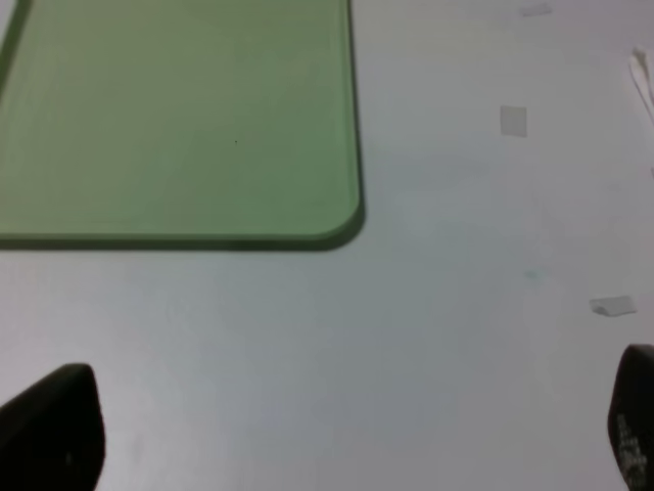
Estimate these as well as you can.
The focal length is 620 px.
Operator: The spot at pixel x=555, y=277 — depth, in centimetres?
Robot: 39.9
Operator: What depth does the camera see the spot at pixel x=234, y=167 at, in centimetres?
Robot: 42.8
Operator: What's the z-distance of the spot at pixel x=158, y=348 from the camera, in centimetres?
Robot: 36.1
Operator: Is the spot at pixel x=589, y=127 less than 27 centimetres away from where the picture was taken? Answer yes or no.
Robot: no
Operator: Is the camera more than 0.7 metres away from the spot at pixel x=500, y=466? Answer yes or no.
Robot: no
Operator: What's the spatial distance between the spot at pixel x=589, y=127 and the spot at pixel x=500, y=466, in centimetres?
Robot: 26.3
